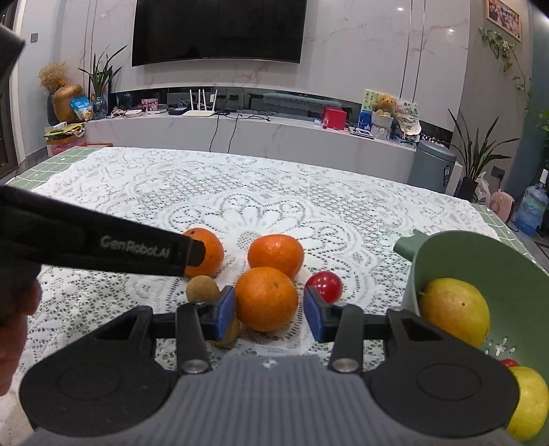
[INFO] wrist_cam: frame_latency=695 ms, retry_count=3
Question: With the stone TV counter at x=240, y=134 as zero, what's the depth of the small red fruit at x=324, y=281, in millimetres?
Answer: about -1281 mm

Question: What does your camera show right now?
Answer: Several orange and red fruits sit on a patterned white tablecloth beside a green bowl, with black gripper parts in front and a counter, plants and a dark screen behind.

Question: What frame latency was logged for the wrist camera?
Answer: 695 ms

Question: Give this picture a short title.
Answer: Fruit on a Patterned Tablecloth

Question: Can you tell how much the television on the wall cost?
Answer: No, I can't tell its price from the photo.

